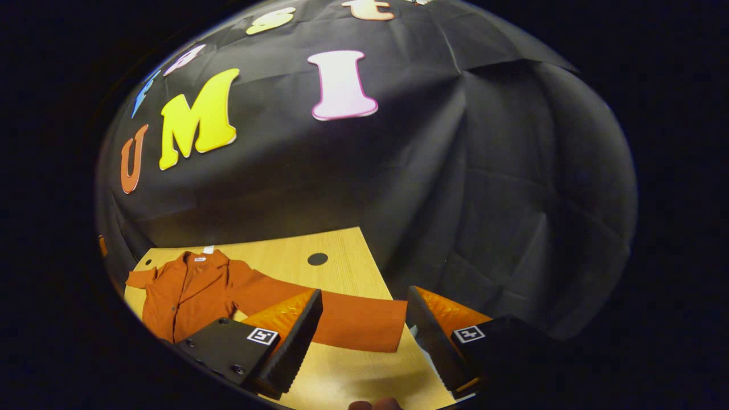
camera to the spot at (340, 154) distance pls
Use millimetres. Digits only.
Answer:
480
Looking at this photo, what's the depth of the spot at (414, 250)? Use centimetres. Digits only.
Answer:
67.6
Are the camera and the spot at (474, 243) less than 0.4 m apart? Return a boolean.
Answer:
False
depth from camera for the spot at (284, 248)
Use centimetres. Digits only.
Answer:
50.3
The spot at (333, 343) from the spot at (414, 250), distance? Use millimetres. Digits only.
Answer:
525
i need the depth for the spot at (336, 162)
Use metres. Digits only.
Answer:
0.487
